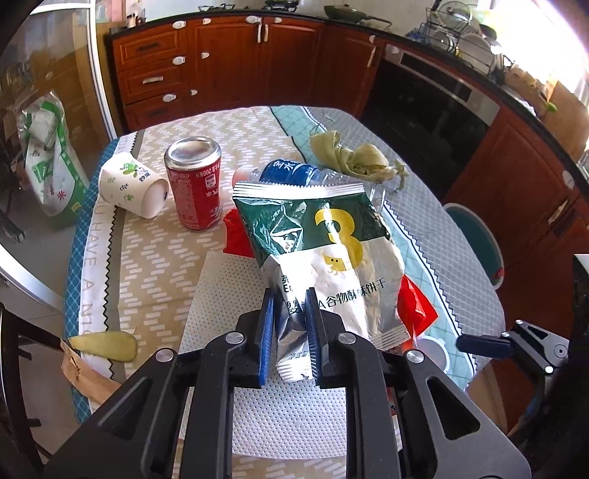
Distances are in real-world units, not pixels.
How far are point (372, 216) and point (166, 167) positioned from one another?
17.6 cm

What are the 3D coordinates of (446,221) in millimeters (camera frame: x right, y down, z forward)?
(269, -30, 317)

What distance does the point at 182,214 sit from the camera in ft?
0.72

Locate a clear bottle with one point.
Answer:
[294, 172]

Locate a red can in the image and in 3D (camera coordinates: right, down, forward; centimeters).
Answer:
[193, 185], at (-8.5, -4.9, 18.7)

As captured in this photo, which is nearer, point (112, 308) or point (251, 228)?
point (251, 228)

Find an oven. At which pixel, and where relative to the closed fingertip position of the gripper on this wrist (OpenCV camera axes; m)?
[434,99], offset (0.546, -0.558, 0.461)

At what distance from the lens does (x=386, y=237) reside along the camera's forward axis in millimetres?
144

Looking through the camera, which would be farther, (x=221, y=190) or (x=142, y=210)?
(x=221, y=190)

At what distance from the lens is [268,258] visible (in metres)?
0.12

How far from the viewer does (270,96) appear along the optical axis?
4.058ft

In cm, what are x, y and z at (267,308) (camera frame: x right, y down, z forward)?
(-0.9, 3.0, 9.6)

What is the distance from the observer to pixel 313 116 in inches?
17.80

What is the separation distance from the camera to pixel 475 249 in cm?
45.8

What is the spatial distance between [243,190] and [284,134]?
1.007 ft

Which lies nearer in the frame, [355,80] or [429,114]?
[429,114]

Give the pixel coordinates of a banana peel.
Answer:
[102, 344]

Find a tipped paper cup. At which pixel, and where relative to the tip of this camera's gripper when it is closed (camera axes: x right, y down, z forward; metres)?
(131, 185), offset (-0.175, -0.096, 0.075)

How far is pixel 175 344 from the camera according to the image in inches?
6.76

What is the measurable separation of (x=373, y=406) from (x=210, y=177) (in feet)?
0.66

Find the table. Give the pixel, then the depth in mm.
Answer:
(154, 265), 214 mm

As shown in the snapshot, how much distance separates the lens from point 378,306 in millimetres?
129

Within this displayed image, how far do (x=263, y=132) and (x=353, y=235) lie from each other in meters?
0.33
